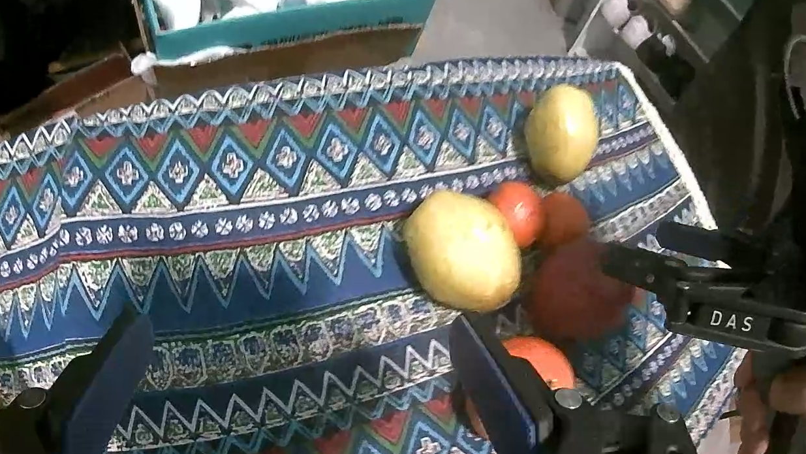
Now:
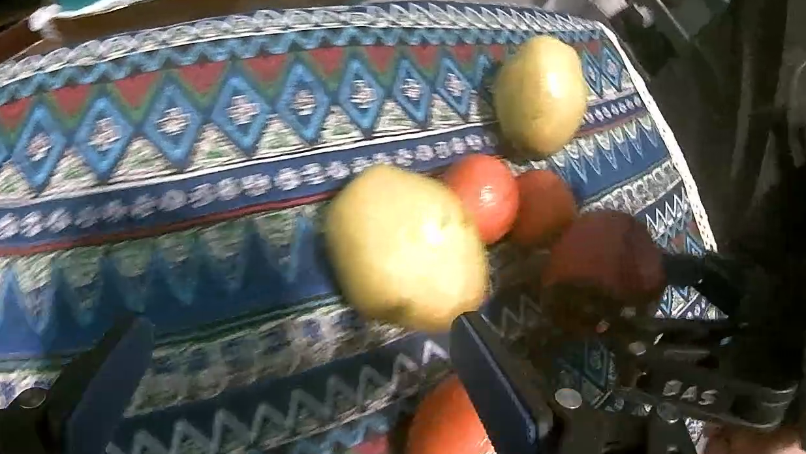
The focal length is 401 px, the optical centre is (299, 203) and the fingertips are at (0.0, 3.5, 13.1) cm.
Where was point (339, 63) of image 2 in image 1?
[406, 113]
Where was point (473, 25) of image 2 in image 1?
[508, 77]
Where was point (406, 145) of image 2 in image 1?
[459, 177]
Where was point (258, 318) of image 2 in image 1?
[355, 303]
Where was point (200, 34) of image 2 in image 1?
[302, 91]
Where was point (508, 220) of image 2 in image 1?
[536, 232]
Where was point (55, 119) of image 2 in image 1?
[190, 151]
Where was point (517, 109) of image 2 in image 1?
[542, 146]
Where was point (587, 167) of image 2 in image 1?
[603, 189]
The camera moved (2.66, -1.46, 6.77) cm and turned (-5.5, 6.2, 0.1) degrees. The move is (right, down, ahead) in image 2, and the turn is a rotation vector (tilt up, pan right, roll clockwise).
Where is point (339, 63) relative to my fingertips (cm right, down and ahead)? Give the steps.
In image 1: (406, 113)
Lens distortion: too large to triangulate
Depth ≈ 22.0 cm
Right of the camera ≈ 2.3 cm
Down from the camera ≈ -8.1 cm
From the fingertips = (right, down, depth) - fingertips = (2.3, -8.1, 22.0) - (0.0, 3.5, 13.1) = (2.3, -11.6, 8.9) cm
Between the fingers? no
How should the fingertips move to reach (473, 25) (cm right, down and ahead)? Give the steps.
In image 1: (508, 77)
Lens distortion: too large to triangulate
Depth ≈ 25.7 cm
Right of the camera ≈ 13.0 cm
Down from the camera ≈ -13.2 cm
From the fingertips = (right, down, depth) - fingertips = (13.0, -13.2, 25.7) - (0.0, 3.5, 13.1) = (13.0, -16.7, 12.6) cm
Between the fingers? no
